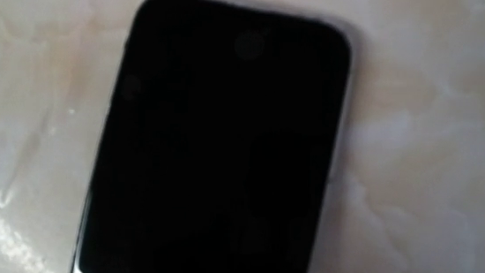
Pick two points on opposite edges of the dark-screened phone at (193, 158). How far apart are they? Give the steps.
Real span ≈ 7.0 cm
Edges: (102, 138), (326, 188)
Apparent span = √((326 - 102)² + (188 - 138)²) = 230 px
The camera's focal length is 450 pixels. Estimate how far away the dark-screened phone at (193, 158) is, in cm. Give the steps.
Distance = focal length × real span / apparent span = 450 × 7.0 / 230 = 13.7 cm
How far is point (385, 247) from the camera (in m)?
0.132
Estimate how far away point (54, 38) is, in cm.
15.1
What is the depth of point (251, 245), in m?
0.126
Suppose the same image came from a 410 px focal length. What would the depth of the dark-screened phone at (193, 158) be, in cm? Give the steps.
Distance = focal length × real span / apparent span = 410 × 7.0 / 230 = 12.5 cm
